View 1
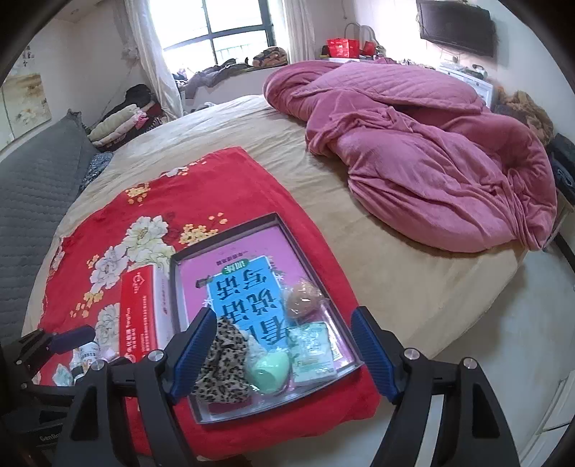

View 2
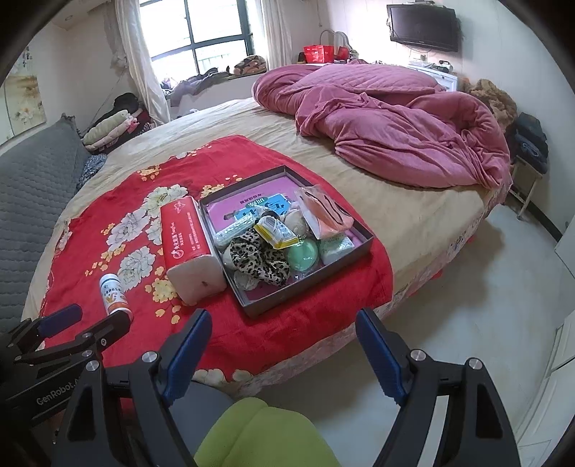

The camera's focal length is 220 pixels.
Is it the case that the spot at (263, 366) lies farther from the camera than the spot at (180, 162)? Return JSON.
{"result": false}
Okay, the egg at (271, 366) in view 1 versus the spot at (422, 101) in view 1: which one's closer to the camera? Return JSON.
{"result": "egg at (271, 366) in view 1"}
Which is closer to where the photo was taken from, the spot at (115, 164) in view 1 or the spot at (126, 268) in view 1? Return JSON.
{"result": "spot at (126, 268) in view 1"}
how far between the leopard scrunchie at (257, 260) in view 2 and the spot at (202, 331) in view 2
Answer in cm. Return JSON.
{"result_cm": 19.4}
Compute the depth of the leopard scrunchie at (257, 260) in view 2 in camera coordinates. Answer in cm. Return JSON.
{"result_cm": 29.8}
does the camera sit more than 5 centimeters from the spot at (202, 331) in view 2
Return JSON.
{"result": true}
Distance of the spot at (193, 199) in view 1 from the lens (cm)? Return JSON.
{"result_cm": 54.4}
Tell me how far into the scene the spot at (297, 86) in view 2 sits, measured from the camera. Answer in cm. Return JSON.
{"result_cm": 83.1}
